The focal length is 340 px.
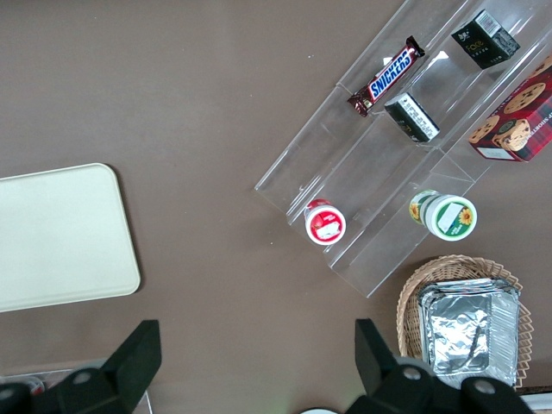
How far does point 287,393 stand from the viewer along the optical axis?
69.7 centimetres

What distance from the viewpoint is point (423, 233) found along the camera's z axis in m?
0.557

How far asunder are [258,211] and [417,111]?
1.049 feet

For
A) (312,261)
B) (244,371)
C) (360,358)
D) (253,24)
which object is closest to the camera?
(360,358)

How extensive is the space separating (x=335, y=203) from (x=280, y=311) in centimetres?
23.7

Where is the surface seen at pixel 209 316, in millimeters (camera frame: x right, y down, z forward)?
(-141, 220, 669)

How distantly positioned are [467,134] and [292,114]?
27.8 centimetres

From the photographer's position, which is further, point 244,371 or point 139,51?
point 244,371

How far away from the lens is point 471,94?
564mm

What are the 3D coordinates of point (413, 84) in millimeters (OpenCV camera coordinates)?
(196, -178, 511)

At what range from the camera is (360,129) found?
59.3 cm

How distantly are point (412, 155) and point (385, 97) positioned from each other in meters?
0.124

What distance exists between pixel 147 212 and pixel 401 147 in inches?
18.60

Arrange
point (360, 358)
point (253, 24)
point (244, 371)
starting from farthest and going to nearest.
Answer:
point (244, 371) → point (253, 24) → point (360, 358)

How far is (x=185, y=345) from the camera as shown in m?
0.681

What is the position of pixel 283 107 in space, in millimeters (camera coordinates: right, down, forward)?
(4, -168, 591)

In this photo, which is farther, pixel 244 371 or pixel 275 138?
pixel 244 371

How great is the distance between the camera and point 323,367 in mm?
685

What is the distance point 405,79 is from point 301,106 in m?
0.172

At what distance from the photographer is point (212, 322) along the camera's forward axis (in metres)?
0.670

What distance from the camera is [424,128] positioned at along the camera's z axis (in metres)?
0.428

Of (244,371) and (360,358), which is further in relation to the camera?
(244,371)

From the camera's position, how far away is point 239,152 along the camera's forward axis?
0.607m
